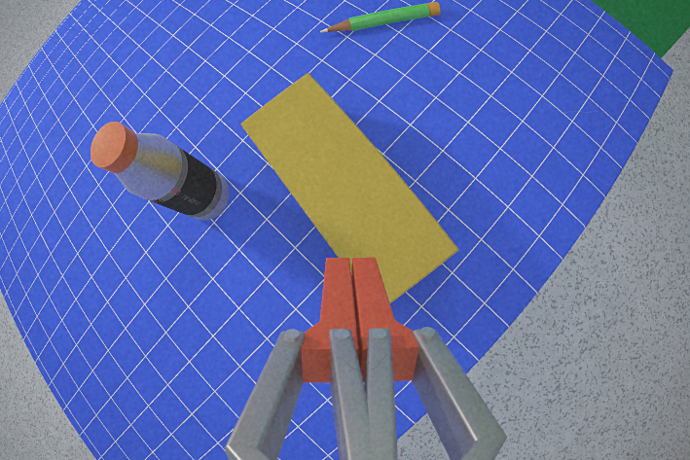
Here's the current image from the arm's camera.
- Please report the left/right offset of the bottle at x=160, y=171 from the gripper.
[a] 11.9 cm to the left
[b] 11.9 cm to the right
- a
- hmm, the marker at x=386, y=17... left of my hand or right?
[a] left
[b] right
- b
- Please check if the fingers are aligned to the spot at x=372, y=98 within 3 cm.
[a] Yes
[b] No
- b
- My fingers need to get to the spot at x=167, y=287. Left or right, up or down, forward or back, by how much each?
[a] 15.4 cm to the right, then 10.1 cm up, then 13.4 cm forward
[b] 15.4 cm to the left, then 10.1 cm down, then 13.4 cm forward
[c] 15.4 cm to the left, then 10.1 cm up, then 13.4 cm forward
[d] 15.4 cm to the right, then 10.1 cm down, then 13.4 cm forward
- b
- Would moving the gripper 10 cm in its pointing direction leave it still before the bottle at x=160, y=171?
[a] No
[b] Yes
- a
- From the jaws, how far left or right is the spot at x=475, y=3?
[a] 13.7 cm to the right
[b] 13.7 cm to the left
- a
